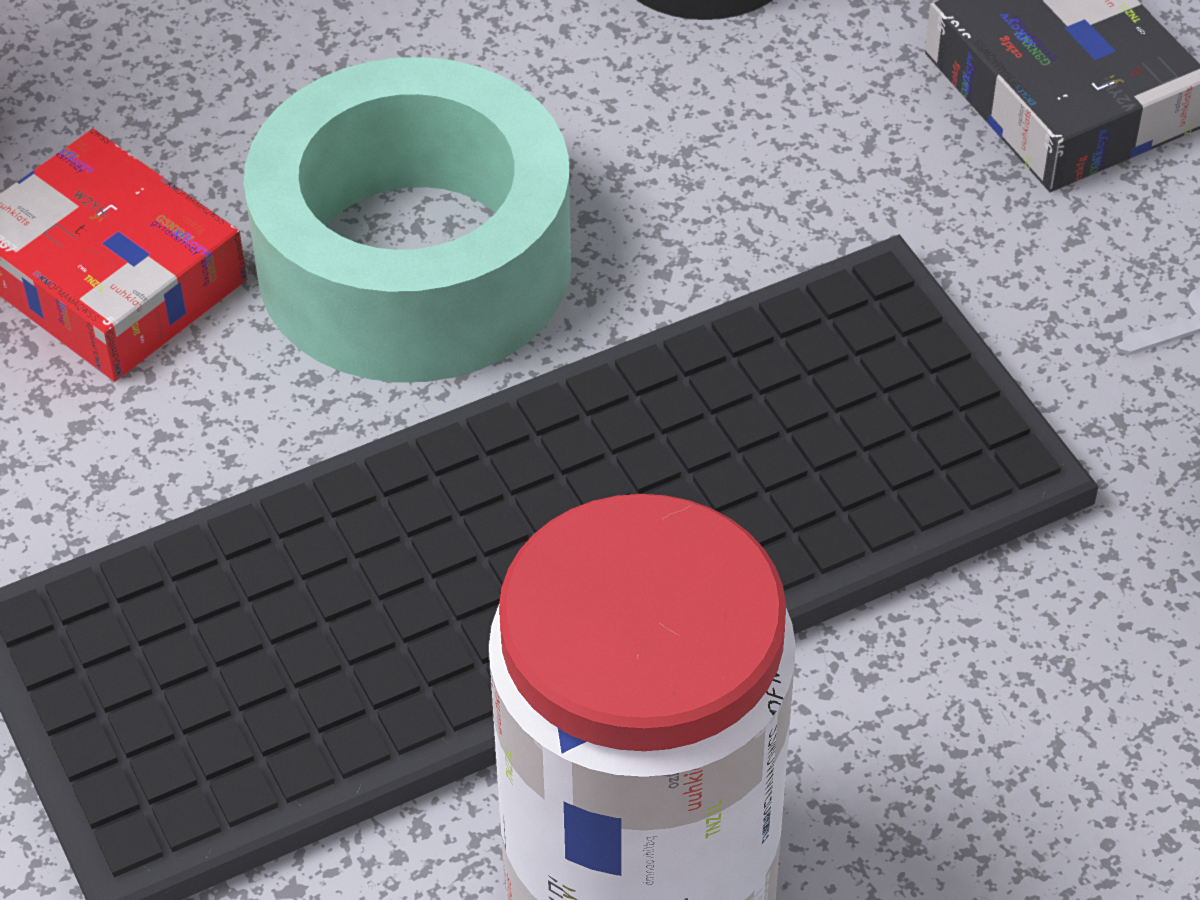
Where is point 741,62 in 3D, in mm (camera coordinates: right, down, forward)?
(55, -150, 1108)

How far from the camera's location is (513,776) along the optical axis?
79.0 cm

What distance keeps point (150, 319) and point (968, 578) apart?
0.978ft

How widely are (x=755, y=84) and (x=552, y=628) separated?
0.397 meters

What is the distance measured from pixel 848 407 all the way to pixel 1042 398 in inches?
2.86

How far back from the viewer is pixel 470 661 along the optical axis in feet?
2.997

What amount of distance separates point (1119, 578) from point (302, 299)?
0.294 m

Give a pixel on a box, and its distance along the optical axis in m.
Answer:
[112,254], 1.010 m

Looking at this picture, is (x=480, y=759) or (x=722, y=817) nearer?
(x=722, y=817)

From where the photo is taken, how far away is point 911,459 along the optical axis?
37.93 inches

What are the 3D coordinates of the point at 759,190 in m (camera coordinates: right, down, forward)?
(0.059, -0.096, 1.065)

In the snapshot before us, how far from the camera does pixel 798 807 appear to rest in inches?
35.37

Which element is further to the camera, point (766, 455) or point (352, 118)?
point (352, 118)

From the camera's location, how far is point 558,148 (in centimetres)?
101.3

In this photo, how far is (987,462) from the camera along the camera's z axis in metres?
0.962

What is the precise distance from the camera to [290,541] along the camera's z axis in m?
0.944

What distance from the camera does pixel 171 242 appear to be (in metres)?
1.013

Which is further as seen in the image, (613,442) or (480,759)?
(613,442)
